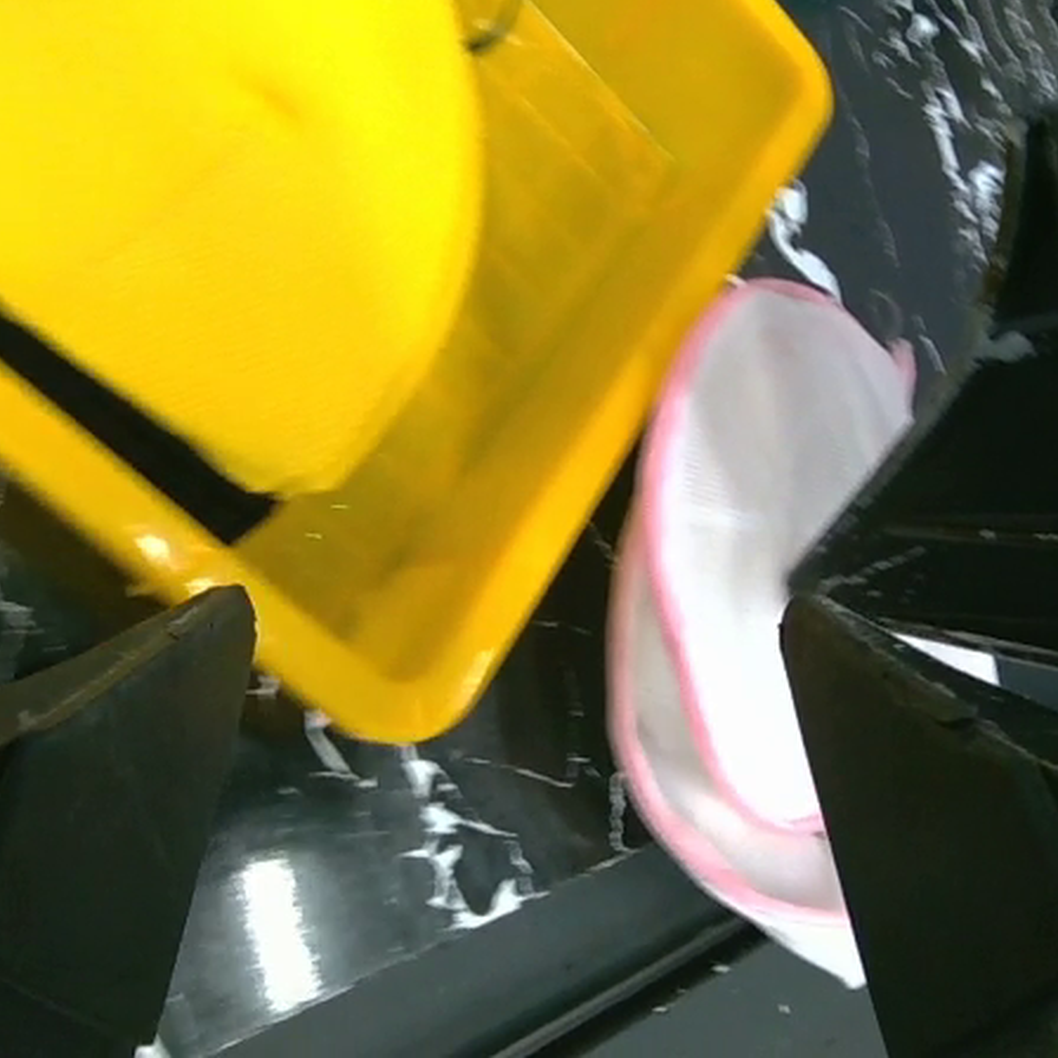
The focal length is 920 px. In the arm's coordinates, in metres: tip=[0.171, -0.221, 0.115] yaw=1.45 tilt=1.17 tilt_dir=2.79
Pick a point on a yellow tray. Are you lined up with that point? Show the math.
Yellow tray: pixel (719, 138)
Spot straight below the gripper: (386, 647)
Error right in the picture ≈ 0.112 m
Error up in the picture ≈ 0.175 m
Picture right, in the arm's axes = (cos(yaw), sin(yaw)) = (cos(1.45), sin(1.45)) = (0.121, 0.993)
Picture up, in the arm's axes = (-sin(yaw), cos(yaw)) = (-0.993, 0.121)
Move = error right × picture right + error up × picture up = 0.112 × (0.121, 0.993) + 0.175 × (-0.993, 0.121) = (-0.160, 0.132) m
New position = tip + move = (0.171, -0.221) + (-0.160, 0.132) = (0.011, -0.089) m
Distance to move = √((-0.160)² + 0.132²) = 0.207 m
Lined up (within 0.02 m)? 0.207 ≥ 0.02, so no
